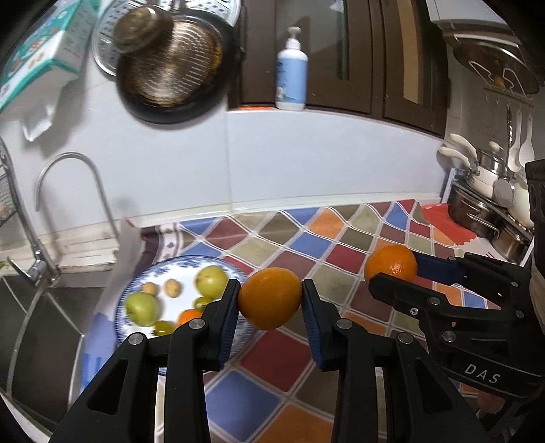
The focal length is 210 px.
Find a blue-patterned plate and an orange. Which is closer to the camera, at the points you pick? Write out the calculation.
Blue-patterned plate: at (182, 268), depth ≈ 33.5 cm
Orange: at (269, 297), depth ≈ 9.8 cm
Comparison: 9.8 < 33.5
Answer: orange
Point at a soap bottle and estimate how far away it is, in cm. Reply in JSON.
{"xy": [292, 63], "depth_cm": 30.1}
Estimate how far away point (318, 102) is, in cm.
41.0
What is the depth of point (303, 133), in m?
0.381
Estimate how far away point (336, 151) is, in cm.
41.8
